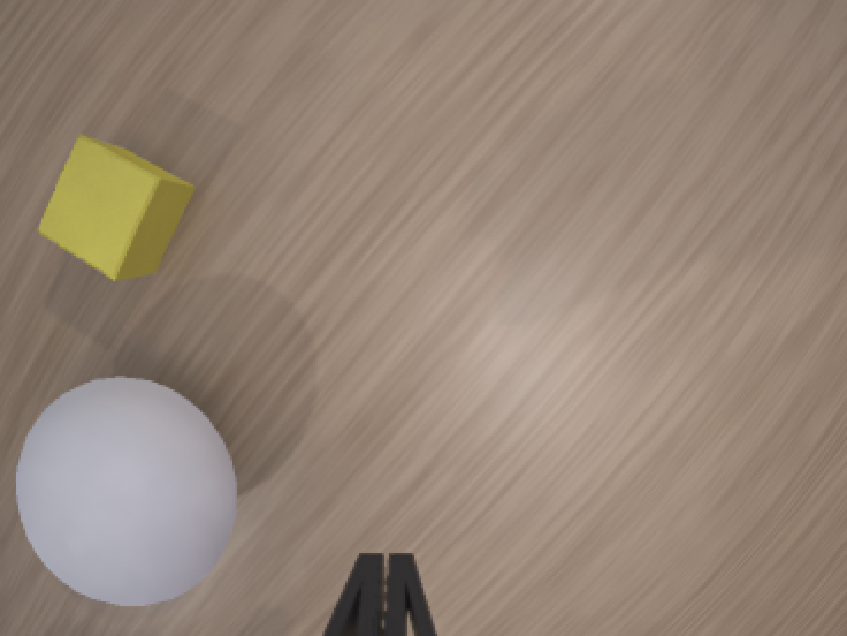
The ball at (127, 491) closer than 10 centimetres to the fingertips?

yes

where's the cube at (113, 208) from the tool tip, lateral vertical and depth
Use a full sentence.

My fingers reach the cube at (113, 208) once I move 6.8 centimetres left, 5.5 centimetres up and 5.3 centimetres forward.

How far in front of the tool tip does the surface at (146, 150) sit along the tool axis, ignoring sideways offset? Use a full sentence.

Measured along the approach axis, the fingertips are short of the surface at (146, 150) by 8.4 centimetres.

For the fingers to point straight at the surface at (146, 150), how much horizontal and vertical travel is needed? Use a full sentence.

Lining up the fingers on the surface at (146, 150) means moving them 7.4 centimetres left and 6.4 centimetres up.

